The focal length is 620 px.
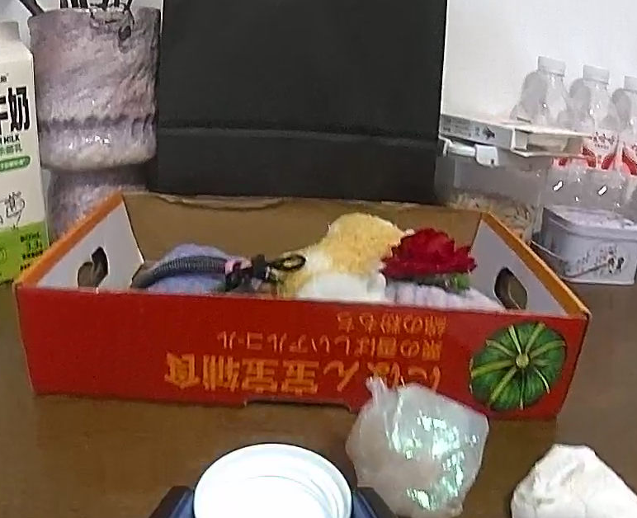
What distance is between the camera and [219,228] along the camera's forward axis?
1.738 ft

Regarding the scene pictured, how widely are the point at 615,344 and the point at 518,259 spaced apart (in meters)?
0.118

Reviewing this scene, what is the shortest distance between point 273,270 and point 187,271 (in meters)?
0.072

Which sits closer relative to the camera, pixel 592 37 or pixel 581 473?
pixel 581 473

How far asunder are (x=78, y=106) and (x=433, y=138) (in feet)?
1.024

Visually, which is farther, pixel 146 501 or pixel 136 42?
pixel 136 42

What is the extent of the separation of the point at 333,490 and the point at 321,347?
0.179 metres

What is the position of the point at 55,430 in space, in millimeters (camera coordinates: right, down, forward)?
(-142, 90, 302)

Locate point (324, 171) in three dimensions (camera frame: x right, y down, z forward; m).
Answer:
(0.006, -0.080, 0.553)

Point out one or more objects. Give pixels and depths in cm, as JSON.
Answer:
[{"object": "tin", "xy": [587, 246], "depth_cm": 58.3}, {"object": "white plastic lid", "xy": [272, 512], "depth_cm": 13.8}, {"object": "black paper bag", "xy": [304, 61], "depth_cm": 52.3}, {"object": "crumpled iridescent bag", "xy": [414, 454], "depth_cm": 23.2}, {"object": "red cardboard box", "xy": [295, 358], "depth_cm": 32.5}]

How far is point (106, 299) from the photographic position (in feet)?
1.014

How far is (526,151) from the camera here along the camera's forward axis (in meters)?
0.530

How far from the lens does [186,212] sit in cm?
52.4

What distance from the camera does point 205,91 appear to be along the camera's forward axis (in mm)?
523

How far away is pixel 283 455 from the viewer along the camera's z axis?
15.1 cm

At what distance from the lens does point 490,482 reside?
0.287 metres

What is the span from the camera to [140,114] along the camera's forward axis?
52.3 cm

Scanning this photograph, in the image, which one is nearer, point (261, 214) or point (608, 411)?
point (608, 411)
